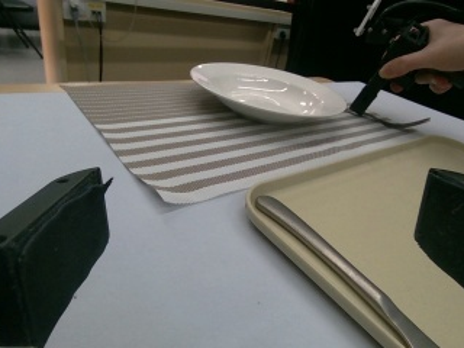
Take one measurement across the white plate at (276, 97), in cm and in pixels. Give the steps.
Physical span ≈ 19.2 cm
Opposite edges: (192, 76), (340, 112)
Span in the image = sqrt((340 - 192)^2 + (112 - 76)^2) = 152 px
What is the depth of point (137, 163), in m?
0.270
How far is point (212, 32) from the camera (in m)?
1.737
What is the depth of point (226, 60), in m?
1.884
